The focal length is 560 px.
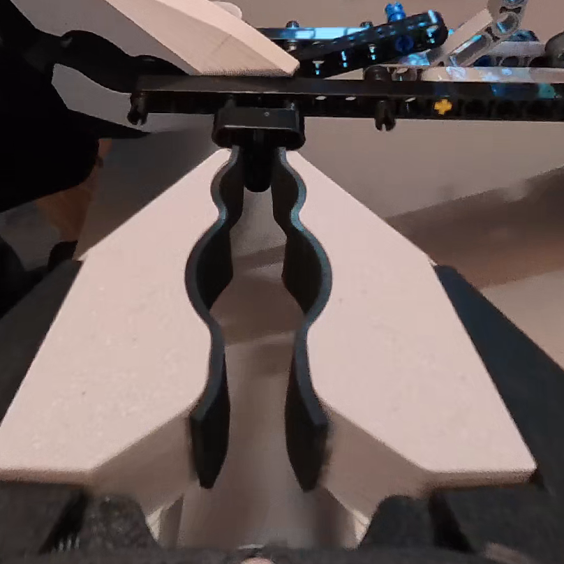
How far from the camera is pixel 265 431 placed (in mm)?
191

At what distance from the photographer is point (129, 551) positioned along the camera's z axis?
0.06 metres

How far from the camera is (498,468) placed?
2.71 inches

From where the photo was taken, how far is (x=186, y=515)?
185mm

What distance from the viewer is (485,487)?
0.223 ft

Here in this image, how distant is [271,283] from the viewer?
0.740ft
